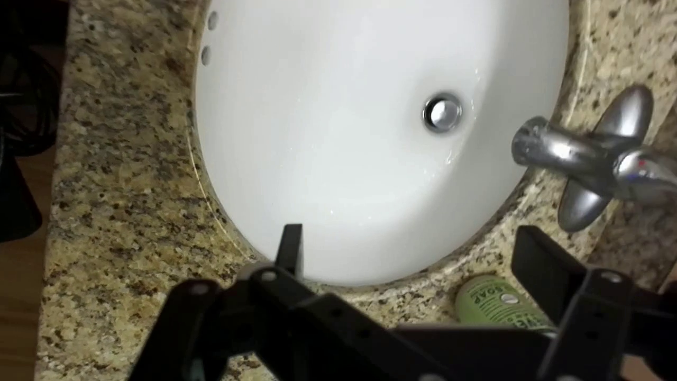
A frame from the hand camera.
If I drew a straight line from the surface at 153,30 to the surface at 482,91, how long would it be?
[A] 6.2 inches
[B] 11.7 inches
=> [B]
From the camera's viewpoint, is the surface at 201,104 closer in than the surface at 490,122?
[A] No
[B] Yes
=> [B]
Check the photo: how much farther is the surface at 570,192 than the surface at 153,30?
[A] 8.9 inches
[B] 2.0 inches
[C] 0.9 inches
[D] 4.2 inches
=> [D]
What is the Euclidean distance between the surface at 396,137 and the surface at 490,122?
[A] 9.2 inches
[B] 5.9 inches
[C] 3.8 inches
=> [C]
Need depth of the surface at 482,91 from the camera.
[A] 8.5 inches
[B] 4.8 inches
[C] 15.0 inches
[D] 26.3 inches
=> [C]
